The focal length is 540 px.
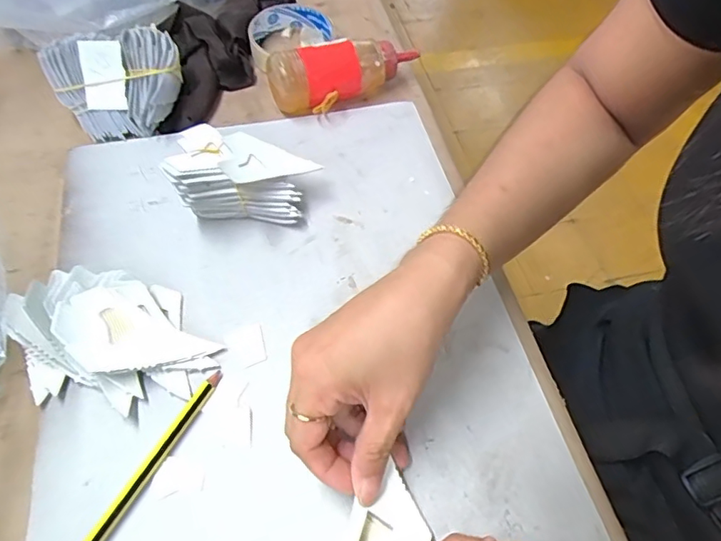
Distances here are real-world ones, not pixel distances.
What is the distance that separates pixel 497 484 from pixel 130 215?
32.4cm

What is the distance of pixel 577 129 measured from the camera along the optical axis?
13.33 inches

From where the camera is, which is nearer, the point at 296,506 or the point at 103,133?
the point at 296,506

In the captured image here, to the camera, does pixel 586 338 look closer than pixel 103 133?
Yes

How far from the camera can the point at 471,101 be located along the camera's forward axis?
1.69 m

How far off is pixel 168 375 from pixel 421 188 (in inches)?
9.32

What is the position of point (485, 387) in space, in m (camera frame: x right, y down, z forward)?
(0.079, 0.075, 0.343)

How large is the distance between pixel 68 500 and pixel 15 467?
43mm

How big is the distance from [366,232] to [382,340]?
155 millimetres

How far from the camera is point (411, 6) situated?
1.97m

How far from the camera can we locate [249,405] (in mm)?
329

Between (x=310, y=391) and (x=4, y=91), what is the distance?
436mm

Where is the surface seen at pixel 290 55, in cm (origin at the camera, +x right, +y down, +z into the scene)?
(-6.0, -18.3, 45.8)

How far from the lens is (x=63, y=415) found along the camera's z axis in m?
0.32

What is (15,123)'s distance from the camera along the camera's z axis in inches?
18.48

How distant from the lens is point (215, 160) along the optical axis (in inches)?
14.88

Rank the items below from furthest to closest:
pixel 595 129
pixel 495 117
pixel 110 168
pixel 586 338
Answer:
pixel 495 117
pixel 110 168
pixel 586 338
pixel 595 129

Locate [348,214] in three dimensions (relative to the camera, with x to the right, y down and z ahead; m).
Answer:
(-0.009, -0.044, 0.422)

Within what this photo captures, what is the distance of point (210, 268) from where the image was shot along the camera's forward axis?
388 mm

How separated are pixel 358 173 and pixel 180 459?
257 millimetres

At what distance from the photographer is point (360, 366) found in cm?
26.9

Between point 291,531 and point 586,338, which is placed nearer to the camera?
point 291,531

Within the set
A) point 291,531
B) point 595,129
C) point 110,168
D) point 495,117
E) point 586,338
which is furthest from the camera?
point 495,117
